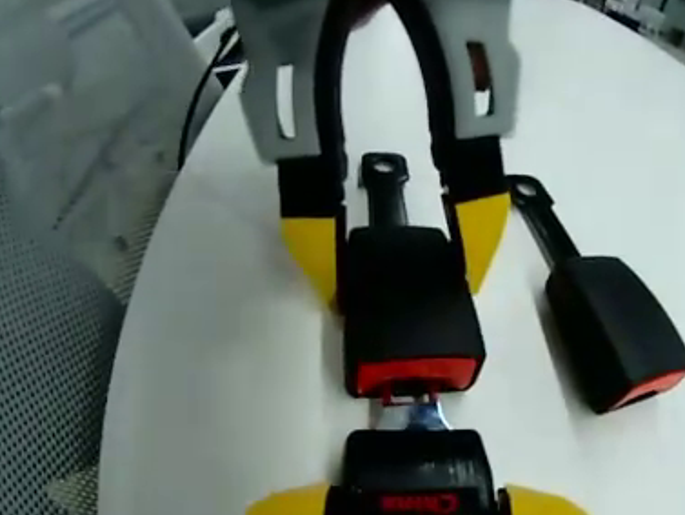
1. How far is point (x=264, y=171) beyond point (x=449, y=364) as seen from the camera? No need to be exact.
112 mm
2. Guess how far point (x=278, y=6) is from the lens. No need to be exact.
109 mm
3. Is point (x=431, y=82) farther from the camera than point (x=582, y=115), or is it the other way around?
point (x=582, y=115)
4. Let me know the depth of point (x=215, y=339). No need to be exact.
162 mm
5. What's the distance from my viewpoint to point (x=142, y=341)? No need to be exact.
163 mm
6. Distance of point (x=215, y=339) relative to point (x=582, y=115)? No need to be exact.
381 mm
